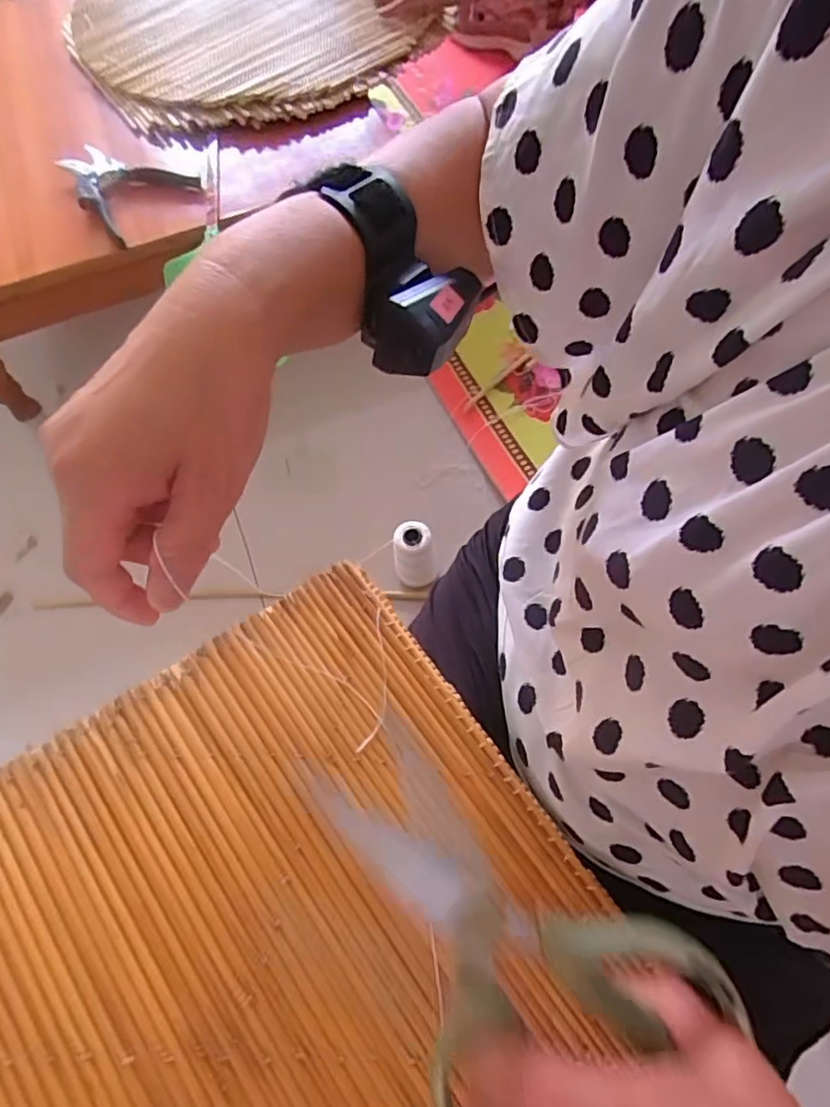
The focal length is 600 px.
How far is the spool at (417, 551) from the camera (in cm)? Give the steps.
Endpoints: (410, 520), (419, 590)
True size ≈ 9.0 cm
Apparent size = √((419 − 410)² + (590 − 520)²) = 71 px
Depth = focal length × true size / apparent size = 600 × 9.0 / 71 = 76.1 cm
